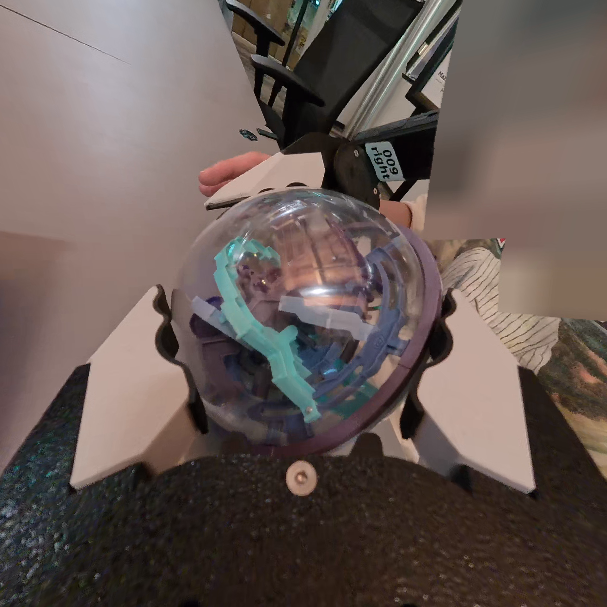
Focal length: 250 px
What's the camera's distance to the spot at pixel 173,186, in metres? 0.303 m
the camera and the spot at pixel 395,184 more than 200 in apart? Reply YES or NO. NO
